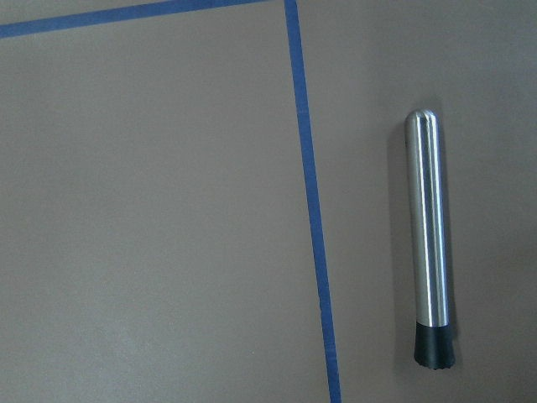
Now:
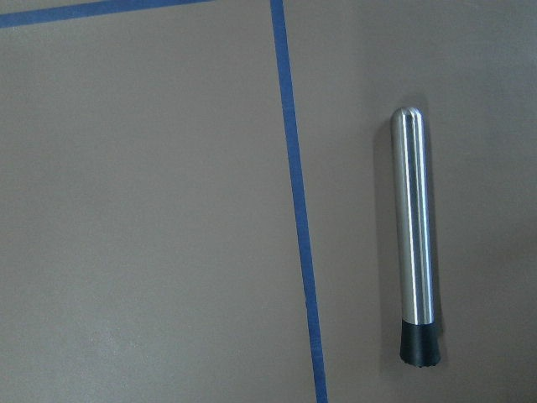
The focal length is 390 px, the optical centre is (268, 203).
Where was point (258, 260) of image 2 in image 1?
[272, 262]
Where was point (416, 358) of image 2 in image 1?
[431, 361]
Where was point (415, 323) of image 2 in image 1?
[430, 325]
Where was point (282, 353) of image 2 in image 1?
[296, 354]
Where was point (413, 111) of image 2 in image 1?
[427, 113]
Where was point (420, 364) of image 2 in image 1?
[435, 367]
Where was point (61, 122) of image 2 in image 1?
[80, 126]
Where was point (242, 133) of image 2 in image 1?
[257, 135]
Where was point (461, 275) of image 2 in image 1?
[475, 277]
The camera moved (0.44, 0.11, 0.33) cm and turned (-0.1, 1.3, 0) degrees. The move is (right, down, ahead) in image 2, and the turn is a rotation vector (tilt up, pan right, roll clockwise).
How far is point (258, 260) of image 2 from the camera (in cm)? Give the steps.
In image 1: (272, 262)
Lens distortion: small
Without the rotation = (272, 262) rotated by (0.1, -1.3, 0) degrees = (263, 261)
Parallax in x = 263 - 258 = 5 px, too small to triangulate
Estimated depth ~ 33.0 cm
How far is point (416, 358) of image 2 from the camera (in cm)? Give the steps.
In image 1: (431, 361)
Lens distortion: small
Without the rotation = (431, 361) rotated by (0.1, -1.3, 0) degrees = (421, 359)
Parallax in x = 421 - 416 = 5 px, too small to triangulate
Estimated depth ~ 32.1 cm
